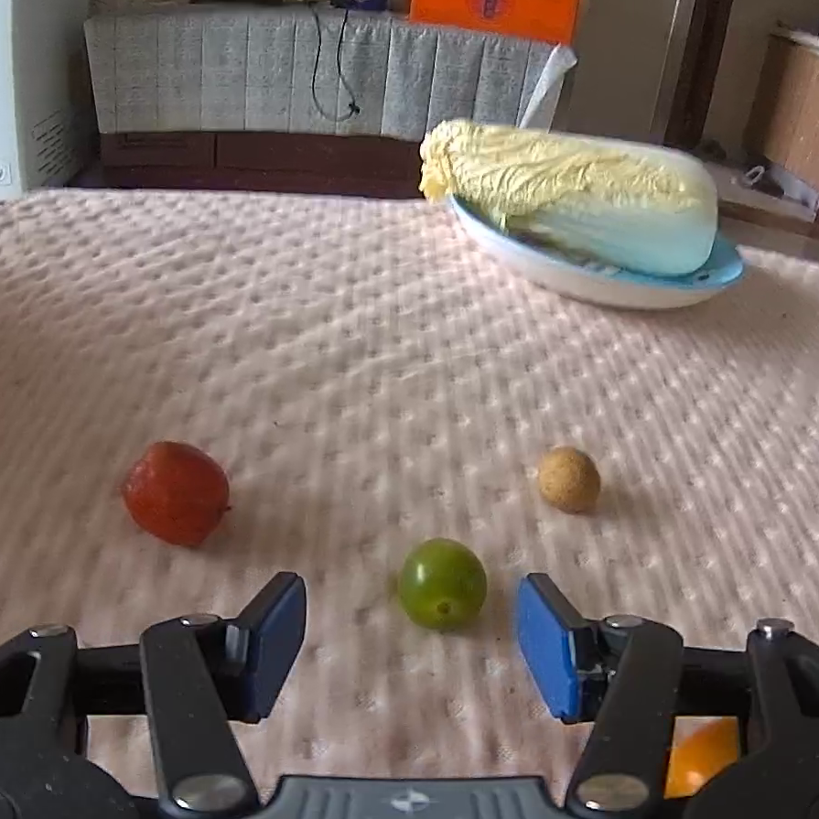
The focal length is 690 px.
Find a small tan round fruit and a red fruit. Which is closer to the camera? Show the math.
Small tan round fruit: at (569, 480), depth ≈ 24.0 cm
Red fruit: at (177, 489), depth ≈ 20.2 cm
Depths: 20.2 < 24.0
Closer: red fruit
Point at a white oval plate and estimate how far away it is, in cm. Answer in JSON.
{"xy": [595, 283], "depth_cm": 36.2}
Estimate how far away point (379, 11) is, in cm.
156.0
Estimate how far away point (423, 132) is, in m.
1.586
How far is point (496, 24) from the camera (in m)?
1.436
